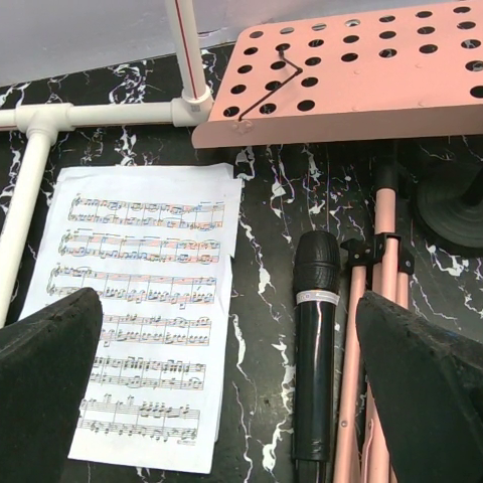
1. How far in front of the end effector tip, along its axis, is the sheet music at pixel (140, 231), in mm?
231 millimeters
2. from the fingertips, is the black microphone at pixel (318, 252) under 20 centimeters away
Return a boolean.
False
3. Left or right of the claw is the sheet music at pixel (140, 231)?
Left
